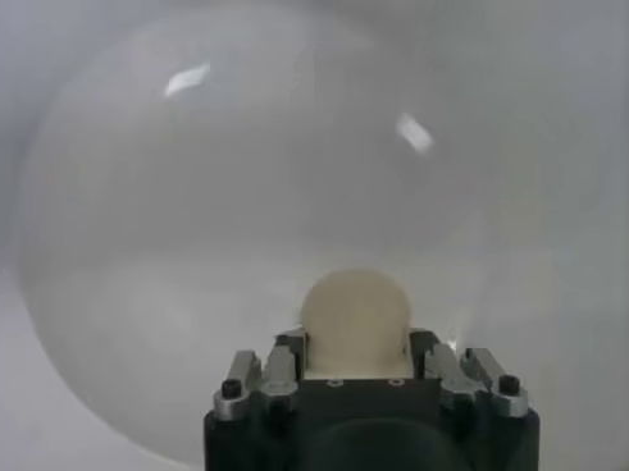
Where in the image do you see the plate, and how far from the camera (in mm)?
(153, 257), 284 mm

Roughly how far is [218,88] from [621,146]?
1.167ft

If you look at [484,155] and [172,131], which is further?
[484,155]

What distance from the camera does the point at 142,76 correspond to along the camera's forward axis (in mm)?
277

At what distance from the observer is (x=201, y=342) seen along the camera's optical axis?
0.959 feet

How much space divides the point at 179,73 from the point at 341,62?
4.34 inches

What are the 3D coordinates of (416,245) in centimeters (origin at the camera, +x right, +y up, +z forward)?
(8.0, -0.7, 32.4)

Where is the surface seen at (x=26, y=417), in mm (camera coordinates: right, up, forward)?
(-183, -116, 274)

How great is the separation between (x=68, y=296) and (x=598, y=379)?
446 mm

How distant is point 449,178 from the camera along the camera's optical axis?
0.33 meters

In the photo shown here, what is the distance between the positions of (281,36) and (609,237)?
0.33m

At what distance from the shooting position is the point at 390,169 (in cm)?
31.6

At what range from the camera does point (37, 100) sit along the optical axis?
0.884 feet

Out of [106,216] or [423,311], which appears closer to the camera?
[106,216]

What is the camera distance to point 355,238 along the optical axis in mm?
313

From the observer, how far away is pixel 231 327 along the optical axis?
11.65 inches

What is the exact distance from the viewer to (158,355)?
0.941 ft

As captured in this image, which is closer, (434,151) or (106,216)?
(106,216)

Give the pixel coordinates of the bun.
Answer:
(356, 320)
